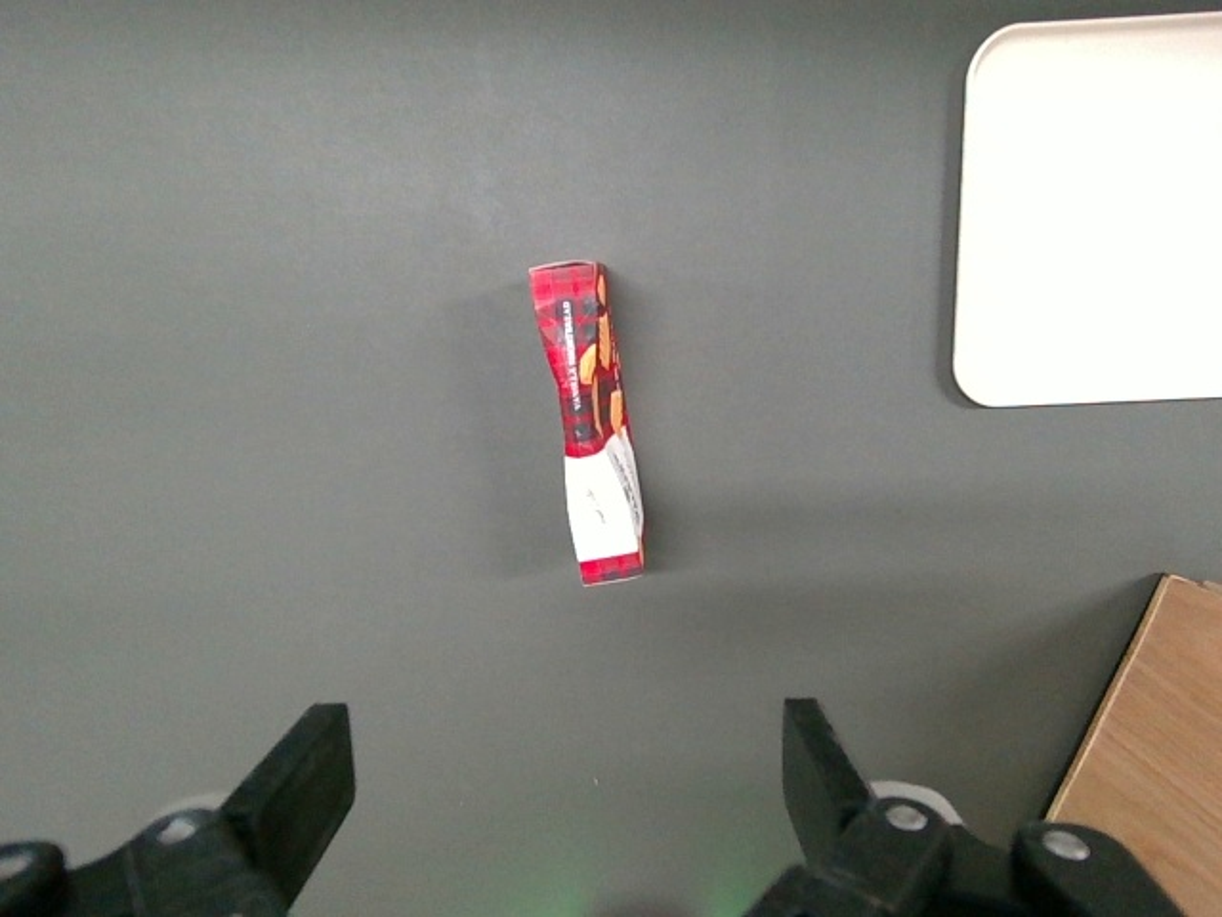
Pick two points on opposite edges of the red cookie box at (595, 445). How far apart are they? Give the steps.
Actual span ≈ 21.1 cm
Edges: (565, 263), (617, 579)
Apparent span = √((617 − 565)² + (579 − 263)²) = 320 px
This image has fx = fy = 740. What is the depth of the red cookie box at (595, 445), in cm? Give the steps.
Distance from the camera = focal length × actual span ÷ apparent span = 740 × 21.1 ÷ 320 = 48.8 cm
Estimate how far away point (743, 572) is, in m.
0.605
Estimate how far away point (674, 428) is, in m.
0.581
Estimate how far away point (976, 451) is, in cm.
58.2
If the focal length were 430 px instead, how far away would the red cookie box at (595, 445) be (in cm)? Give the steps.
Distance from the camera = focal length × actual span ÷ apparent span = 430 × 21.1 ÷ 320 = 28.4 cm
